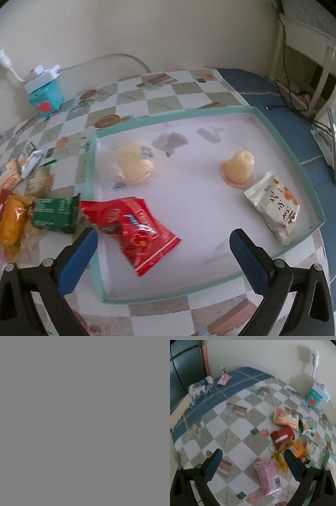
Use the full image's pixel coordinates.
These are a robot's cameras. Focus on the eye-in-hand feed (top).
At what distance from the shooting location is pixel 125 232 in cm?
12.4

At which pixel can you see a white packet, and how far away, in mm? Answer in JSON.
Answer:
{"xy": [275, 203], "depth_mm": 157}

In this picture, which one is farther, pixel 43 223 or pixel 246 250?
pixel 43 223

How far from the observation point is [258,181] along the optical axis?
0.196 metres

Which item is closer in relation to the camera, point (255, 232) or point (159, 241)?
point (159, 241)

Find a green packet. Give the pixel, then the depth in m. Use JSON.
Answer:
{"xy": [55, 214], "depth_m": 0.157}

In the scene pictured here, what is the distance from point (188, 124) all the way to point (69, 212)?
0.220 metres

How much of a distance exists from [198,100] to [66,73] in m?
0.373

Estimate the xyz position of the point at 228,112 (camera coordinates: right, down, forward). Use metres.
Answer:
(0.105, -0.099, 0.254)

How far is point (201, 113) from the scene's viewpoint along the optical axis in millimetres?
247

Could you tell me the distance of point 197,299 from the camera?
123 mm

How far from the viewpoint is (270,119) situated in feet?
0.908

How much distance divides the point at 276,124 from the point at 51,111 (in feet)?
1.839

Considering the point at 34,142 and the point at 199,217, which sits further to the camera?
the point at 34,142

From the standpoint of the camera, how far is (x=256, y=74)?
42.1 centimetres

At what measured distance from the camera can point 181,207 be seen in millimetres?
182

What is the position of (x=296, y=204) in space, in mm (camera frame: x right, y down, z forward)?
(166, 42, 151)

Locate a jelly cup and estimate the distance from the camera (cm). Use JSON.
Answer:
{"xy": [239, 165], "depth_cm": 17.6}

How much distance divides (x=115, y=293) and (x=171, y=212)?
11.6 cm

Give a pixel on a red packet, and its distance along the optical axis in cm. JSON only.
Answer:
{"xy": [139, 229], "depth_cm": 12.9}

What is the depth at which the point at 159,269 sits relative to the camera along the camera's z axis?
0.469 feet
